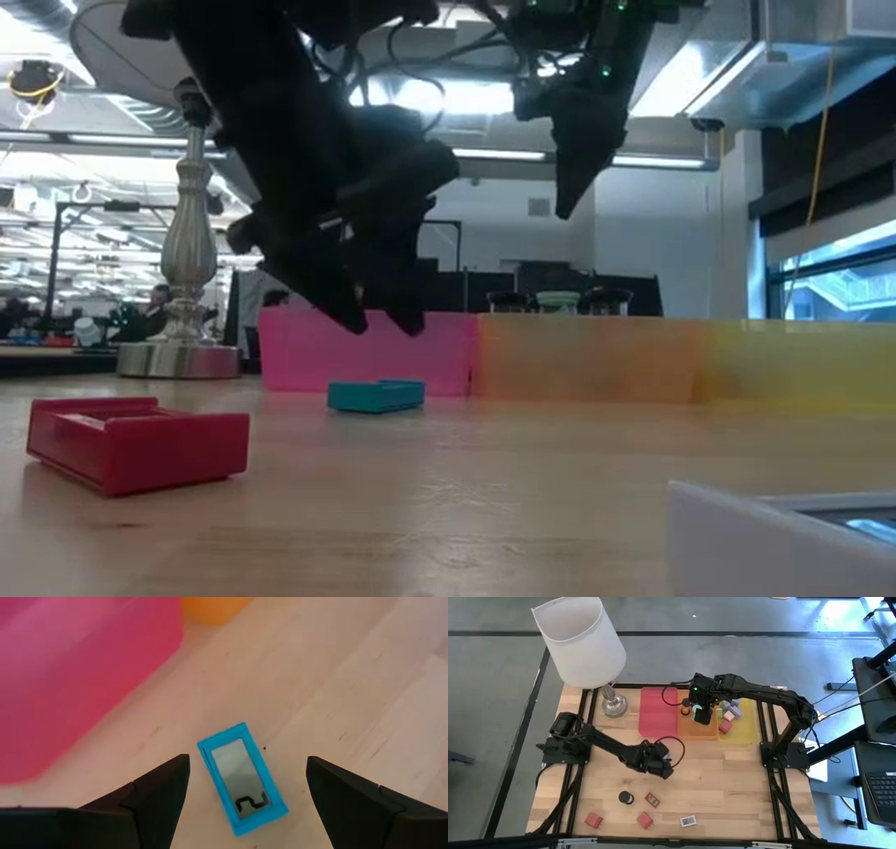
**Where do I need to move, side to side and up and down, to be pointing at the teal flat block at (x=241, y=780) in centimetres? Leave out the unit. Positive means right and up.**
(+0.0, -2.9)

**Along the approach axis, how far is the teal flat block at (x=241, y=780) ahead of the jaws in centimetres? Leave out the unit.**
2.9

